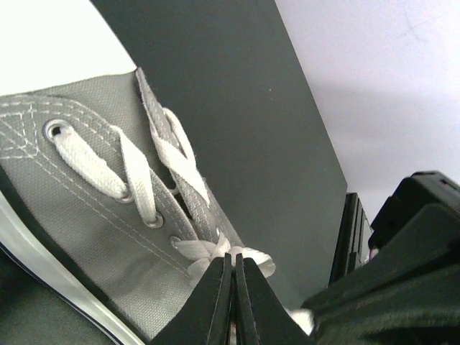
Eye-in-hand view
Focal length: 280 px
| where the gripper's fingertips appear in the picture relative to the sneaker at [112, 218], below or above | below |
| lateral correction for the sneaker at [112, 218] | 4.8 centimetres left |
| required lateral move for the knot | left |
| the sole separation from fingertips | 7.4 centimetres |
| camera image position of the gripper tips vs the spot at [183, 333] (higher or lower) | higher |
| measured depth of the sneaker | 11.3 centimetres |
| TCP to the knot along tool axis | 1.7 centimetres |
